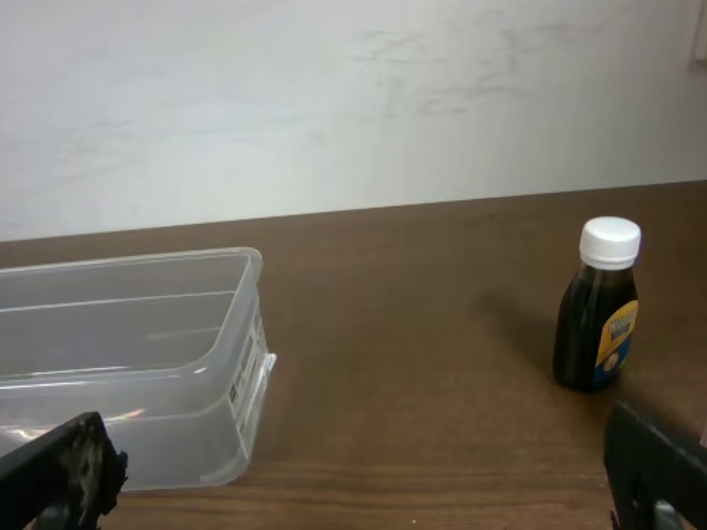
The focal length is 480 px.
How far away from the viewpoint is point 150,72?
1.885ft

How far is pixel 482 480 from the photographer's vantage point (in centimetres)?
27.3

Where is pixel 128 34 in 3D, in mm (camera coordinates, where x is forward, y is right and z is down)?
(554, -267, -274)

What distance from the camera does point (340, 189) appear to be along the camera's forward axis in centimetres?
64.0

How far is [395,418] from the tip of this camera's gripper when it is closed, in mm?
235

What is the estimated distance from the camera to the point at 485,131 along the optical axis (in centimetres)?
59.4

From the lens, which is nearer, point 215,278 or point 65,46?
point 215,278

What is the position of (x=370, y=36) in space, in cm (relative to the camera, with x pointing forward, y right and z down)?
(55.3, 1.9, -26.6)

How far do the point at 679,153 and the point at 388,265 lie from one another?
1.272 feet

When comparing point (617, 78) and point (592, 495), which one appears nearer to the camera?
point (592, 495)

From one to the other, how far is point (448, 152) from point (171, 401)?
18.73 inches

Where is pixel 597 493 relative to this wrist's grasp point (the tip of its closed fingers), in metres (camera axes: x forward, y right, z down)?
(0.164, 0.134, 0.088)

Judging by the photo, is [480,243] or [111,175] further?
[111,175]

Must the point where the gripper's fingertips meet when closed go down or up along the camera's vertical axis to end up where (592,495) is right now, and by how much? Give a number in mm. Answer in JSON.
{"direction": "down", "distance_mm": 89}

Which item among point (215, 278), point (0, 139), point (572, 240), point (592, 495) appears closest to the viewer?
point (592, 495)

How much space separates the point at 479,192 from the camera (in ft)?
2.077

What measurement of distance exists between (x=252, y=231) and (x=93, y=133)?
24.8cm

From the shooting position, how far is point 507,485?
0.882 feet

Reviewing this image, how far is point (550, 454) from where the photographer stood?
0.928 ft

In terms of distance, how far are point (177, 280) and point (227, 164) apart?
0.310 meters

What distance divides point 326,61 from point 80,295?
38.1 cm

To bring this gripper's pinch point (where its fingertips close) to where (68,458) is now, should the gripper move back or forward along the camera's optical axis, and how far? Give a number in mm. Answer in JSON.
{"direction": "back", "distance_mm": 17}

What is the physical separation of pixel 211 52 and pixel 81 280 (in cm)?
33.9

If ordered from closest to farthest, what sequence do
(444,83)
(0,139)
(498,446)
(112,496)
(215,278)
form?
(112,496) < (498,446) < (215,278) < (444,83) < (0,139)

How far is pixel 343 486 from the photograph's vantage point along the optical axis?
27.8cm

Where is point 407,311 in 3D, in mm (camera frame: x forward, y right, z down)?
(421, 47, 40)

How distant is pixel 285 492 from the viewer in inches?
10.99
